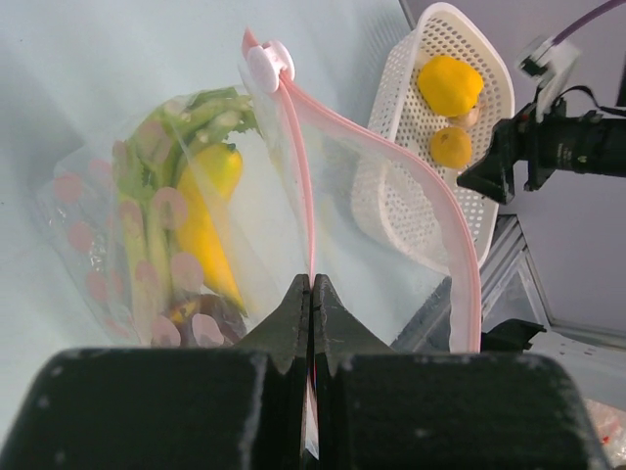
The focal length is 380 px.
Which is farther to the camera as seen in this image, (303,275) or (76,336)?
(76,336)

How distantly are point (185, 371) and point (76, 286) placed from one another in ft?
1.208

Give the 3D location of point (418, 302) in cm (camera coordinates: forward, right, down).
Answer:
(60.4, 16.1, 10.1)

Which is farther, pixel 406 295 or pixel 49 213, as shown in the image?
pixel 406 295

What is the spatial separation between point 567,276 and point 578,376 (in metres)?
0.396

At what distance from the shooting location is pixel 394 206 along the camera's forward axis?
1.714 ft

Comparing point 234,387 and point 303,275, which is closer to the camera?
point 234,387

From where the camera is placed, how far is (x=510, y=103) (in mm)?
610

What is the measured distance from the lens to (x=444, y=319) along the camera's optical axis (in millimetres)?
638

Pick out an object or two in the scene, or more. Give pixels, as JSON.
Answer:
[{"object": "zipper", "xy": [301, 166]}]

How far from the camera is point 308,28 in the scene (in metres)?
0.482

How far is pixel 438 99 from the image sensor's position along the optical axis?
58.8 cm

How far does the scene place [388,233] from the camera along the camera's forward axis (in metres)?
0.464

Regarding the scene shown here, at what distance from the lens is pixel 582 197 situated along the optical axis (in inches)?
25.91

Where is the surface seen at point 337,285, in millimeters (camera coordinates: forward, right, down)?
(509, 29, 63)

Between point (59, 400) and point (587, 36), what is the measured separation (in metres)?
0.695

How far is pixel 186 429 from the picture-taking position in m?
0.030

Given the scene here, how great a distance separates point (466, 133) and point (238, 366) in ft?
2.088
